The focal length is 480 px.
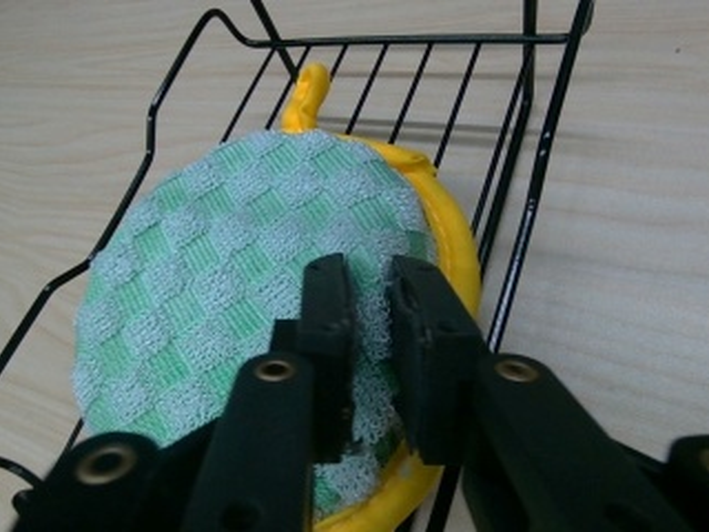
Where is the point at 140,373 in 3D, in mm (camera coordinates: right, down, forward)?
(-45, 23, 99)

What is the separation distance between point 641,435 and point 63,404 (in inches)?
8.61

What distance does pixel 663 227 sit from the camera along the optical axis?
0.520ft

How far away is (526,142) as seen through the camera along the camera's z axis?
18.7 cm

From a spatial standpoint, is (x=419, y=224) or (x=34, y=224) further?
(x=34, y=224)

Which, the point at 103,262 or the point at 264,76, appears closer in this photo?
the point at 103,262

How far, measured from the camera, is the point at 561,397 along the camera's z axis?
66mm

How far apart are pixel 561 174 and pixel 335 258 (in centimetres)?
11.6

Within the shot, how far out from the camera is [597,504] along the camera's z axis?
0.05 meters

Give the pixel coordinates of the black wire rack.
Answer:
(153, 109)

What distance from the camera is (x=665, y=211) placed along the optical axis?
16.0 centimetres

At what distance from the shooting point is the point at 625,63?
0.616 feet

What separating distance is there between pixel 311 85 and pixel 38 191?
0.691 ft

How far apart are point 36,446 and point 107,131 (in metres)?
0.18

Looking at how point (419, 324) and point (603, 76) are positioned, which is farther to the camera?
point (603, 76)

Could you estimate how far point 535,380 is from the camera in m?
0.07

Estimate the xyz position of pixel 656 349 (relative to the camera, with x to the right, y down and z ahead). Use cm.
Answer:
(8.7, 2.4, 14.5)

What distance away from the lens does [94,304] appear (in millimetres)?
112
